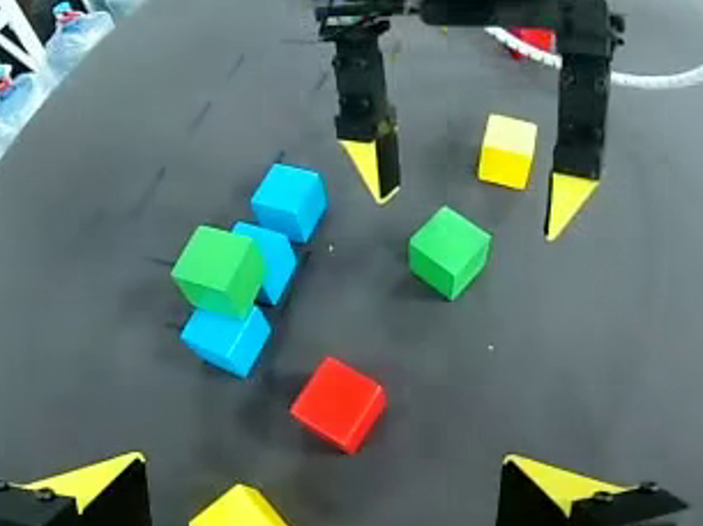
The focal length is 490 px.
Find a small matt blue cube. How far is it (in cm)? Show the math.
Position in the image: (286, 204)
Endpoints: (261, 184), (320, 214)
Apparent size = √((320 - 261)² + (214 - 184)²) = 66 px
Real size ≈ 3.8 cm
Depth = focal length · real size / apparent size = 490 · 3.8 / 66 = 28.2 cm
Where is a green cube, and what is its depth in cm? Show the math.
Position in the image: (450, 245)
Endpoints: (422, 226), (475, 274)
Apparent size = √((475 - 422)² + (274 - 226)²) = 72 px
Real size ≈ 3.6 cm
Depth = focal length · real size / apparent size = 490 · 3.6 / 72 = 24.5 cm
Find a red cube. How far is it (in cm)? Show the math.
Position in the image: (337, 402)
Endpoints: (309, 383), (373, 425)
Apparent size = √((373 - 309)² + (425 - 383)²) = 77 px
Real size ≈ 3.3 cm
Depth = focal length · real size / apparent size = 490 · 3.3 / 77 = 21.0 cm
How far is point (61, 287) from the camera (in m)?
0.299
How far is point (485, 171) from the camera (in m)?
0.277
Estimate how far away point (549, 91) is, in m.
0.316
